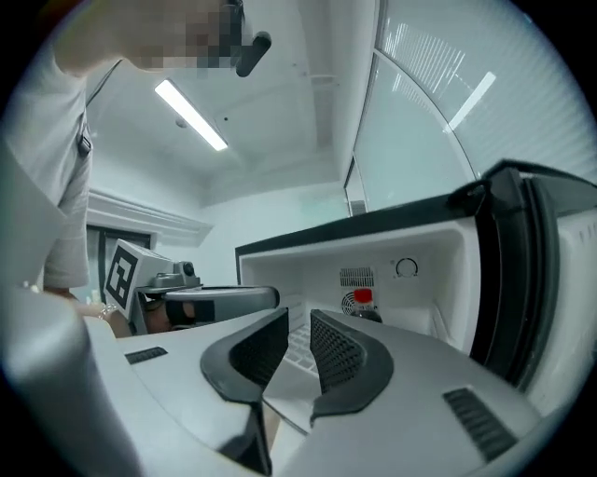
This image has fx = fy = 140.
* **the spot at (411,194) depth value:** 0.60 m
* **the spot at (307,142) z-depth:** 2.23 m
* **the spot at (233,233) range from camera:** 2.49 m
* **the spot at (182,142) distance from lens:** 1.64 m
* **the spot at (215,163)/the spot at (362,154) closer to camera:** the spot at (362,154)
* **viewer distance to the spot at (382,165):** 0.84 m
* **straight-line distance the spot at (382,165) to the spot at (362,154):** 0.43 m
